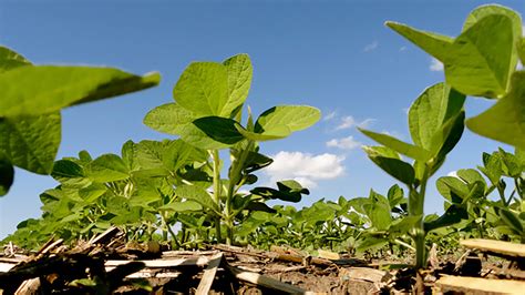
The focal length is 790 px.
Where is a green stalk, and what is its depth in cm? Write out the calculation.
Pixel: (420, 225)
Opposite edges: (418, 268), (425, 166)
Span in the image = sqrt((425 - 418)^2 + (268 - 166)^2) = 102 px
True span: about 6.5 cm
Depth = focal length * true span / span in the image = 790 * 6.5 / 102 = 50.3 cm
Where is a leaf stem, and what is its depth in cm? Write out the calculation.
Pixel: (217, 190)
Opposite edges: (215, 150), (218, 242)
Span in the image = sqrt((218 - 215)^2 + (242 - 150)^2) = 92 px
True span: about 8.6 cm
Depth = focal length * true span / span in the image = 790 * 8.6 / 92 = 73.8 cm
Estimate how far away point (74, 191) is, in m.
0.908
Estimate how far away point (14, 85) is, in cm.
36.5
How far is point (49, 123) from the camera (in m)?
0.423
